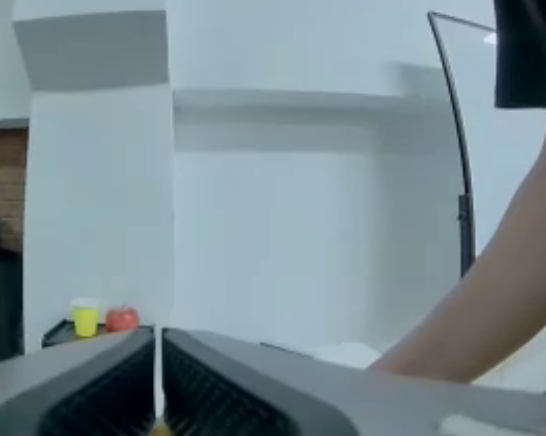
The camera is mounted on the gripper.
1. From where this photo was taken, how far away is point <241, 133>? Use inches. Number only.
40.0
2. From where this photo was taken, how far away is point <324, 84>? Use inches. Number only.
37.6
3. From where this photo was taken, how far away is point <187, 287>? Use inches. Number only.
37.9
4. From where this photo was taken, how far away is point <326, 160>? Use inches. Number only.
43.6
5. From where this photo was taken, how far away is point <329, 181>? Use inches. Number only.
43.7
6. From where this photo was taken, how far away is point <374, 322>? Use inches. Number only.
45.9
